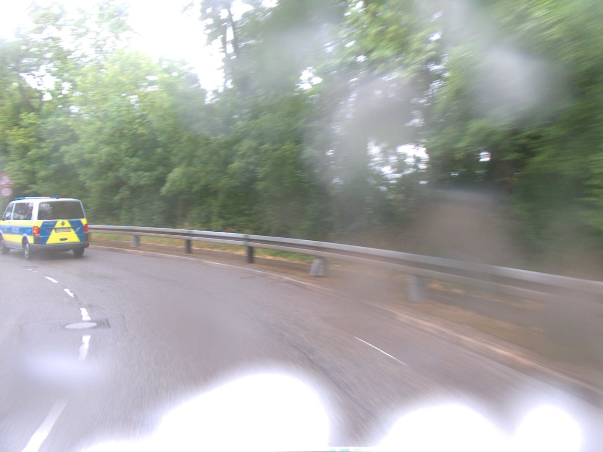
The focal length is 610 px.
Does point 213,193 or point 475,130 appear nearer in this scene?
point 475,130

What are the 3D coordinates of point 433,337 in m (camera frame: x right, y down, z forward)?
(1.62, 1.30, 7.42)

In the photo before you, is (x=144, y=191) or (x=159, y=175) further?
(x=144, y=191)

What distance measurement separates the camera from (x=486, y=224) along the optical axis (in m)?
12.8

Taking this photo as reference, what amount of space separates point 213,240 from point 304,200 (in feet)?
14.0

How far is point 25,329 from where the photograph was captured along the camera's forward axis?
358 inches

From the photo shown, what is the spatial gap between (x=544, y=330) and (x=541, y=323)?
0.63 meters

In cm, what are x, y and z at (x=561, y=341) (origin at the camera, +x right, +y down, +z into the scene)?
(277, 117, 640)

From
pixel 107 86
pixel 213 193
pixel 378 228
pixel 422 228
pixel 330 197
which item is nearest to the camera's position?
pixel 422 228

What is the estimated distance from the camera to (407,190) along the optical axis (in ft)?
53.9

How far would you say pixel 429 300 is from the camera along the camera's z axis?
30.6ft

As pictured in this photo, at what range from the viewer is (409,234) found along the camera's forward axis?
1542 centimetres

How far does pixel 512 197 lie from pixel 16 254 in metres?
18.3

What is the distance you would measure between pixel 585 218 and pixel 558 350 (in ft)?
11.8

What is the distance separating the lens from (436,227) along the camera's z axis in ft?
46.9

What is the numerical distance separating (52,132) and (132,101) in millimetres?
4359

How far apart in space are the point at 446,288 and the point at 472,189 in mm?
2907

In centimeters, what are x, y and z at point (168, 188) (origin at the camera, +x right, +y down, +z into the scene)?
(-535, -144, 2469)

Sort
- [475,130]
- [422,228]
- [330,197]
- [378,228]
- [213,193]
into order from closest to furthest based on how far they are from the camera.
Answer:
[475,130]
[422,228]
[378,228]
[330,197]
[213,193]

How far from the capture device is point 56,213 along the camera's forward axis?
19879 mm

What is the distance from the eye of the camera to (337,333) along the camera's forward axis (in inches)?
311

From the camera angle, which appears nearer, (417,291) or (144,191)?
(417,291)

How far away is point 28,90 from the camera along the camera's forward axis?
35.9 m
